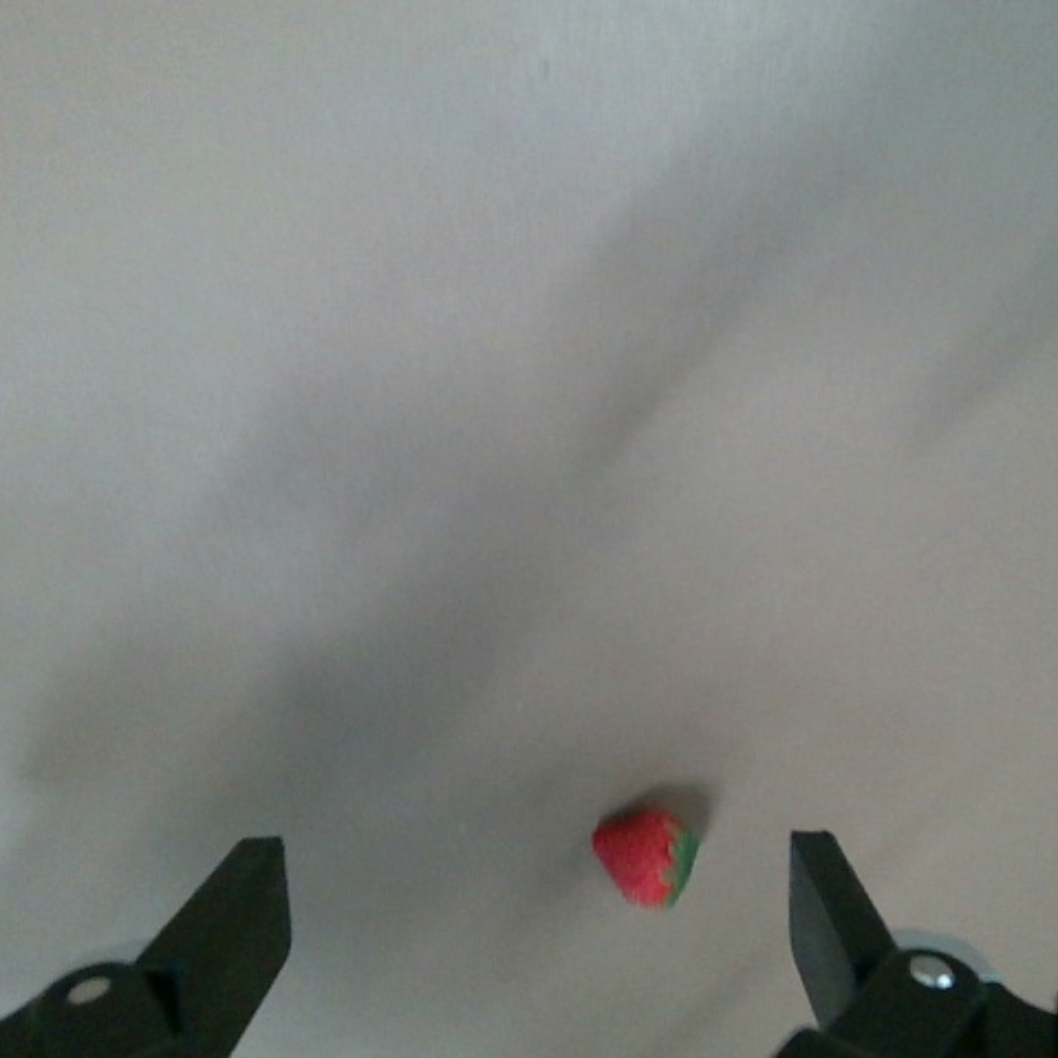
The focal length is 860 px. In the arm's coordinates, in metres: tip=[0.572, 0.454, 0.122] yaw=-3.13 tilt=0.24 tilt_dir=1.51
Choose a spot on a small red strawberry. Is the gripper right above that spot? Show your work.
Small red strawberry: at (646, 849)
Going straight down, the gripper lands at: (564, 584)
Gap right in the picture ≈ 0.026 m
Gap up in the picture ≈ -0.091 m
Picture right, in the arm's axes = (cos(yaw), sin(yaw)) = (cos(-3.13), sin(-3.13)) = (-1.000, -0.012)
Picture up, in the arm's axes = (-sin(yaw), cos(yaw)) = (0.012, -1.000)
Move = gap right · picture right + gap up · picture up = 0.026 · (-1.000, -0.012) + (-0.091) · (0.012, -1.000) = (-0.027, 0.091) m
Goal = tip + move = (0.572, 0.454) + (-0.027, 0.091) = (0.545, 0.545) m
Length of the move = √((-0.027)² + 0.091²) = 0.095 m
Lined up (within 0.02 m)? 0.095 ≥ 0.02, so no
